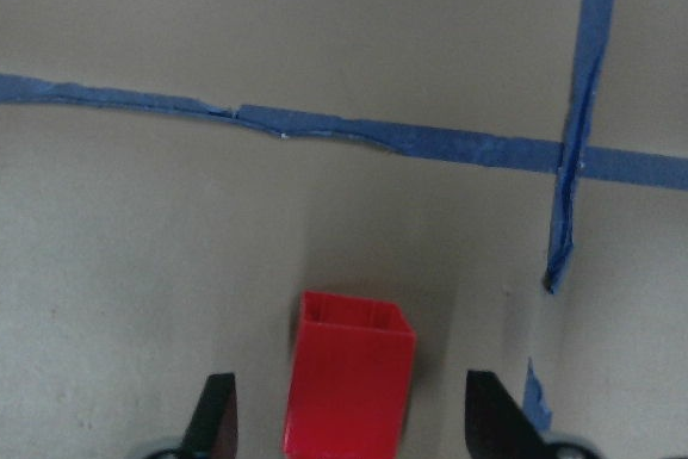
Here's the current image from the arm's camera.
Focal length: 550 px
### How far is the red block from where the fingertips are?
Approximately 1.5 centimeters

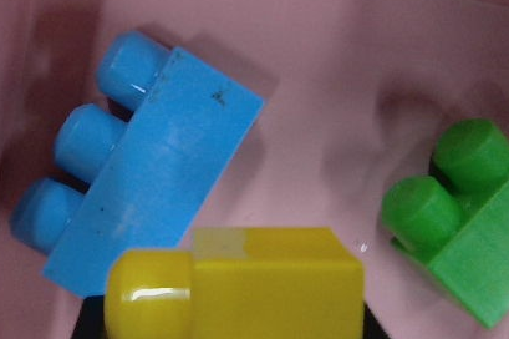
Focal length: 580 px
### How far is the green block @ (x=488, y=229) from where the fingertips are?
Approximately 11.8 centimeters

